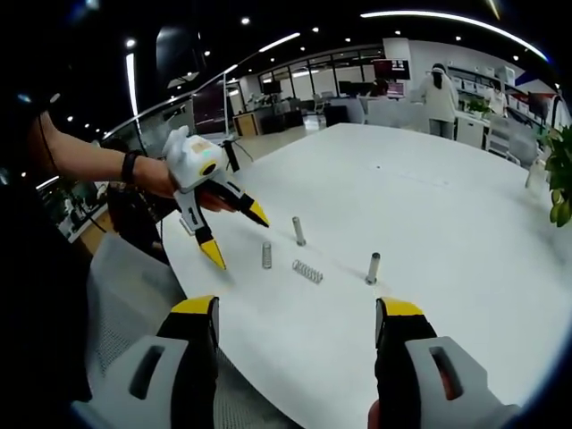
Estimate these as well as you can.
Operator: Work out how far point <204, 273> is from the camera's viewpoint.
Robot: ~32.3 cm
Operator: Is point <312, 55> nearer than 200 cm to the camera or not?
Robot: No
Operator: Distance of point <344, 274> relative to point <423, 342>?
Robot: ~22.4 cm
